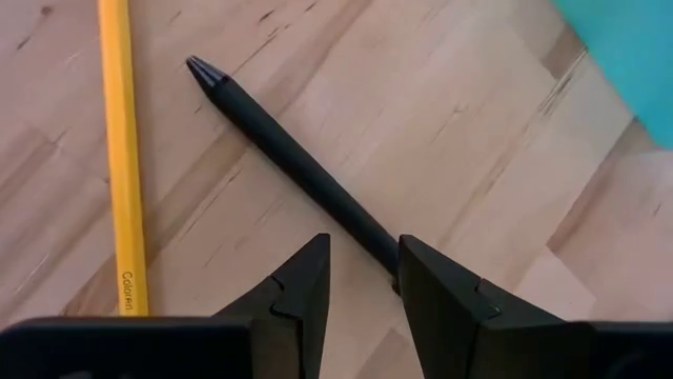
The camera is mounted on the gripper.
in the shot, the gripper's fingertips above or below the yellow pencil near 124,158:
below
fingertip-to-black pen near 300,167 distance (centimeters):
3.6
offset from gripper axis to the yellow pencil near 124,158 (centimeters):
left by 7.3, then up by 3.1
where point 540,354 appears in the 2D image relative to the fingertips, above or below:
below
